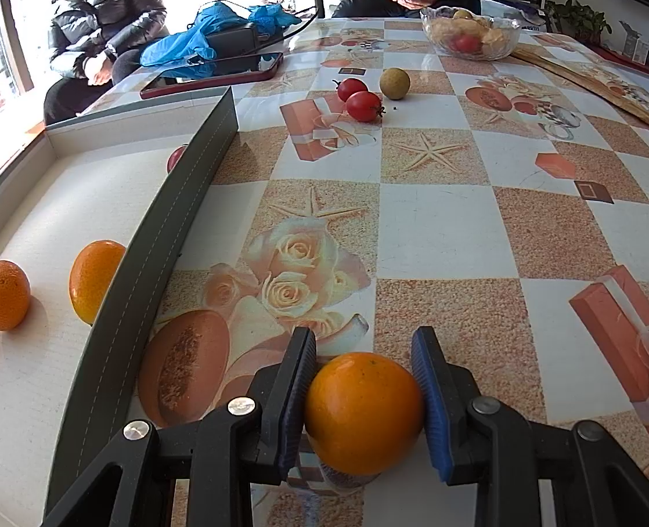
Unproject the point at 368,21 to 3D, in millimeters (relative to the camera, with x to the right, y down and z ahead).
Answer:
(62, -394, 482)

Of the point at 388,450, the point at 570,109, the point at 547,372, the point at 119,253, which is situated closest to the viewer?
the point at 388,450

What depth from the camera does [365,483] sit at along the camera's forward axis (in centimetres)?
9.6

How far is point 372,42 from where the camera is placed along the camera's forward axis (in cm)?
38.9

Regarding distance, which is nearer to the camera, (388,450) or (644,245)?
(388,450)

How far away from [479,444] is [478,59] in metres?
0.409

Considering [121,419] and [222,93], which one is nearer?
[121,419]

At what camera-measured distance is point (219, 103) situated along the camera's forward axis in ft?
0.673

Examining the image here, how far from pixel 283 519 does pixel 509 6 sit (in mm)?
1853

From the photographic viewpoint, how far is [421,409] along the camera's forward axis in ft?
0.282

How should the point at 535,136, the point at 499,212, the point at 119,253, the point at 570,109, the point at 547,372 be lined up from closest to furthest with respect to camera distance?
the point at 547,372 → the point at 119,253 → the point at 499,212 → the point at 535,136 → the point at 570,109

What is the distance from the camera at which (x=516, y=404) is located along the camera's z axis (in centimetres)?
10.6

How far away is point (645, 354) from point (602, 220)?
87 mm

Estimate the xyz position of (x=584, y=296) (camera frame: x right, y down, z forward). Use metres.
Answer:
(0.116, 0.016, 0.129)

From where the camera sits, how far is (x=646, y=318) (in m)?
0.115

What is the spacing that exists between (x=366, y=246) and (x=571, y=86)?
0.339 meters

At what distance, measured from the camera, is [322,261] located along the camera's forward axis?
15.8 cm

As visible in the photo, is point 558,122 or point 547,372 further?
point 558,122

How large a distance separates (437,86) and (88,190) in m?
0.301

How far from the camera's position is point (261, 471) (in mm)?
65

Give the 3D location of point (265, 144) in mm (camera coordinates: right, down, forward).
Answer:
(-41, -79, 230)

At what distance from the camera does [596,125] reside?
0.230 meters
